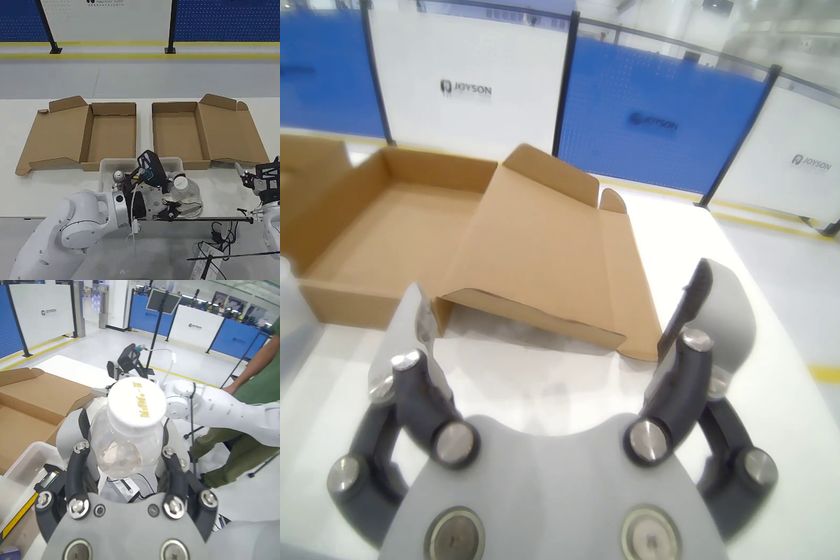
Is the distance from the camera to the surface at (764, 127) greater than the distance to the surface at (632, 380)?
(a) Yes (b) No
a
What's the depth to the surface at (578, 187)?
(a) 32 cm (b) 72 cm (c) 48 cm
c
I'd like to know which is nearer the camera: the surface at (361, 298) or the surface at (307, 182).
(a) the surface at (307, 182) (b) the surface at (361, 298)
b
